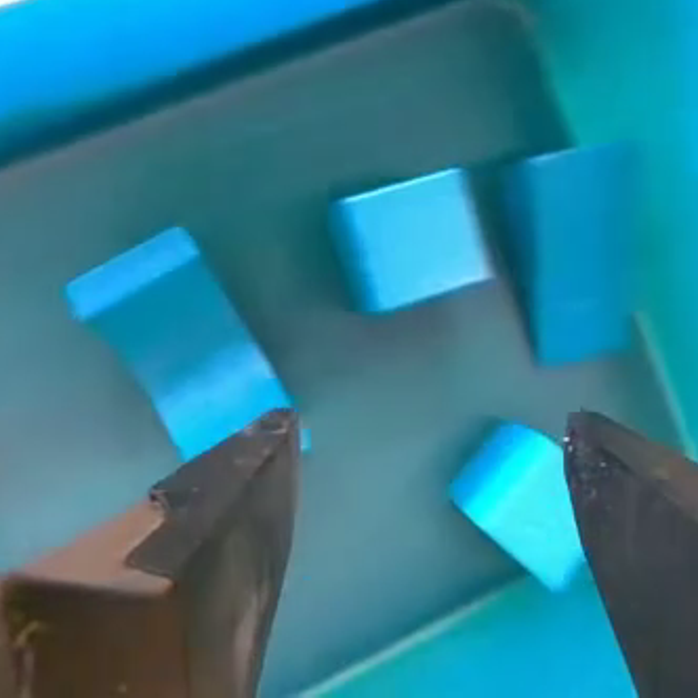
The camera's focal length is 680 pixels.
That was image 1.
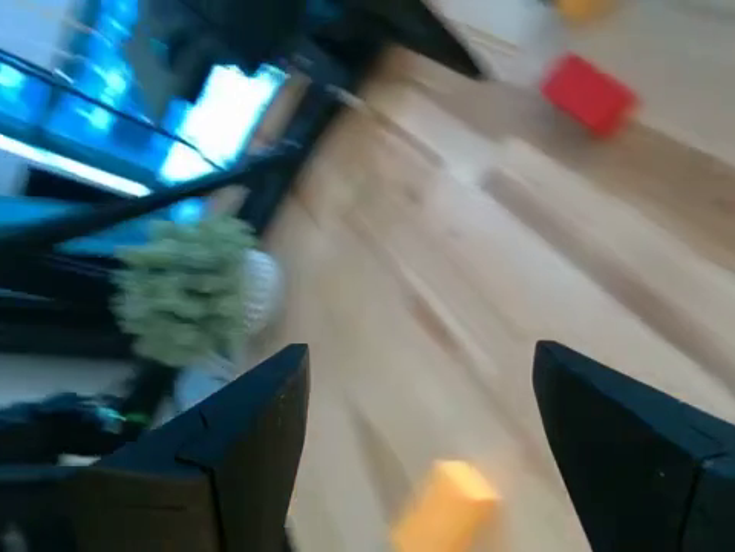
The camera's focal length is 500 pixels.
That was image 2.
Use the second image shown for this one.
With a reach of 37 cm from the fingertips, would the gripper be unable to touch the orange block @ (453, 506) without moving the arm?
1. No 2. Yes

1. No

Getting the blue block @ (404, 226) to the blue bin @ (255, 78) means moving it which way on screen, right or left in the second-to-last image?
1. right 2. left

2. left

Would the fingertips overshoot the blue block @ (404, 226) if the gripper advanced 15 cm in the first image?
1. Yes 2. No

1. Yes

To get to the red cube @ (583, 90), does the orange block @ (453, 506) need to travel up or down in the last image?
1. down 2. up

2. up

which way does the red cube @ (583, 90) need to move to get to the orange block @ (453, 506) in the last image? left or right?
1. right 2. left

2. left

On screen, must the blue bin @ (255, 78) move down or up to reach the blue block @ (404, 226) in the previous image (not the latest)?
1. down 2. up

1. down

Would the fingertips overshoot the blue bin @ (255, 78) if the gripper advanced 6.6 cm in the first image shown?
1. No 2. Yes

1. No

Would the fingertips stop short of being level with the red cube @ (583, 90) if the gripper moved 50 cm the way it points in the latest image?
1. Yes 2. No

2. No

